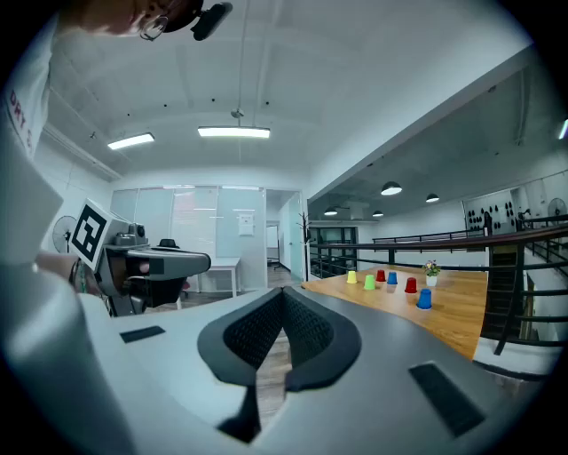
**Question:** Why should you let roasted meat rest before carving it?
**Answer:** Resting helps the meat hold on to its juices when it is cut.

**Question:** Let me know the depth of the cups @ (391, 278). Report lengths in metres.
**Answer:** 0.70 m

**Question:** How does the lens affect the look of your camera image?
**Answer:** The wide fisheye lens bends straight lines and leaves the corners dark.

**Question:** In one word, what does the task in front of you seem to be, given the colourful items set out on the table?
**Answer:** Sorting

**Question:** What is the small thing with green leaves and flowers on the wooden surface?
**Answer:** A potted plant

